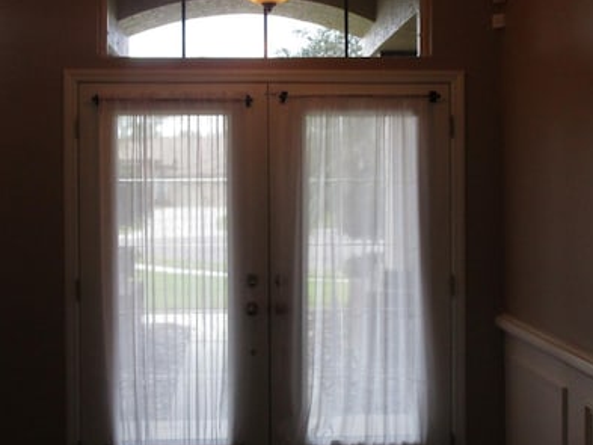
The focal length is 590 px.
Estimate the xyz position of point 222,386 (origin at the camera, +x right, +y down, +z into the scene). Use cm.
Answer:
(-36, 80, 291)

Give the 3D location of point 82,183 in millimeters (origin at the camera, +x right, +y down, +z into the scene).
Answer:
(-1042, -191, 2797)

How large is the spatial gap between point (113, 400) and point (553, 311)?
2.05 m

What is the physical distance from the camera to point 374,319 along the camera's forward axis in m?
2.94

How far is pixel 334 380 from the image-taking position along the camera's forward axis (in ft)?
9.66

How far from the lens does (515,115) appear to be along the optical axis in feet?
9.33

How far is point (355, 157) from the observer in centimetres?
288

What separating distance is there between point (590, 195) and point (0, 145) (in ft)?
8.52

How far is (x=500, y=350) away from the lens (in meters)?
3.05

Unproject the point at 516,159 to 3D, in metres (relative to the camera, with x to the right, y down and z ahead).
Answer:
(1.04, -0.30, 2.85)

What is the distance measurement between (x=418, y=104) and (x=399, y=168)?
329 millimetres

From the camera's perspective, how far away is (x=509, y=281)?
296 centimetres

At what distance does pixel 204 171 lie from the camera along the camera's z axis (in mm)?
2825

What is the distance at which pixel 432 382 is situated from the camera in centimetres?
299

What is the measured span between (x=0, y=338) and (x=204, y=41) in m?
1.76

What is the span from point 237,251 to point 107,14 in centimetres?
136

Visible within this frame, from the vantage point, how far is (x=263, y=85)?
285cm

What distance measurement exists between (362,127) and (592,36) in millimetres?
1042
